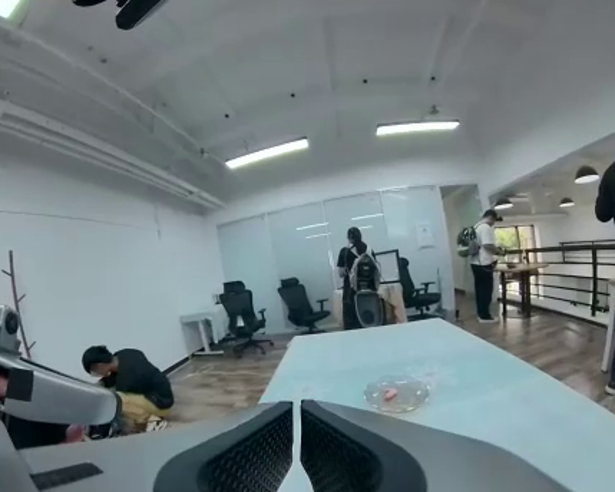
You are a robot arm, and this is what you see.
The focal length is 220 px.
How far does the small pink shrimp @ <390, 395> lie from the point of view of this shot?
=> 1.4 feet
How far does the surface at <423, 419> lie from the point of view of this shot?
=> 1.1 feet
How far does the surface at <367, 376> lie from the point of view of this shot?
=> 1.8 feet
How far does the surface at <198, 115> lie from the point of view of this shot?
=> 9.6 feet
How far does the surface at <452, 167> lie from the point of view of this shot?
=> 12.1 feet
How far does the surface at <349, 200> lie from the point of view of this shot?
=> 12.7 feet
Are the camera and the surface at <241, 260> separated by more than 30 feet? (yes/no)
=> No
